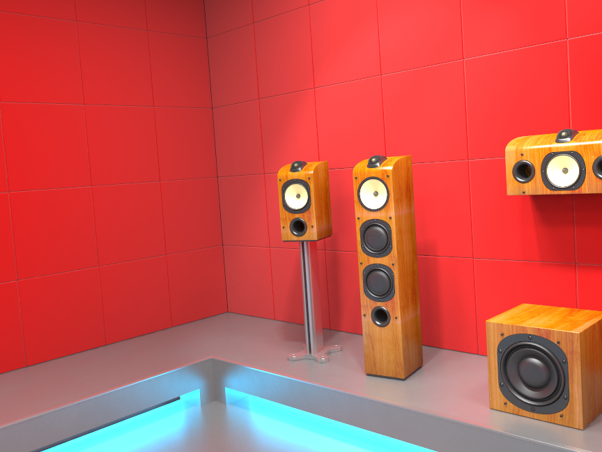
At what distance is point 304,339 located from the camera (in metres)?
3.72

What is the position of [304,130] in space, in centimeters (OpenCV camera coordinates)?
(2, -60, 386)

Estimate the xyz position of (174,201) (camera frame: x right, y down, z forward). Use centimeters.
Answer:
(-87, -17, 422)

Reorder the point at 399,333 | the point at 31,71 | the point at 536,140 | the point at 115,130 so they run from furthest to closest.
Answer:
1. the point at 115,130
2. the point at 31,71
3. the point at 399,333
4. the point at 536,140

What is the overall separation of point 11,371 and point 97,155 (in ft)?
4.42

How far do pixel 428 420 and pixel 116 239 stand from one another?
2298mm

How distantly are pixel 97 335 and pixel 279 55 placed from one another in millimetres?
2099

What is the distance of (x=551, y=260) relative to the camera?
9.50ft

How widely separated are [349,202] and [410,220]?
2.47 feet

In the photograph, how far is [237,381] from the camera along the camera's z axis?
333 cm

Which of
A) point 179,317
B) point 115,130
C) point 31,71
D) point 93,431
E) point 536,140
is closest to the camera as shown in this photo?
point 536,140

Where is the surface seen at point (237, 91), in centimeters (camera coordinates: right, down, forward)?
(-44, -93, 425)

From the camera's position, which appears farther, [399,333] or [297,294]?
[297,294]

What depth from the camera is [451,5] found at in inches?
122

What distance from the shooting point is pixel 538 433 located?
2.27m

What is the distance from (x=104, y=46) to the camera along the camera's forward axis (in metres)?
3.82

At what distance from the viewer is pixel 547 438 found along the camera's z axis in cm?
223

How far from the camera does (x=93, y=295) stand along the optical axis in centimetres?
380

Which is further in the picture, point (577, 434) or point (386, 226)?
point (386, 226)

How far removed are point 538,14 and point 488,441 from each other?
186 centimetres

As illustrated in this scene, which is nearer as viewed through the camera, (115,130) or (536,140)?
(536,140)

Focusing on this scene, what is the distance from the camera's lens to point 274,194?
13.5 feet

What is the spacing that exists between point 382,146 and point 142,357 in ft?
5.98
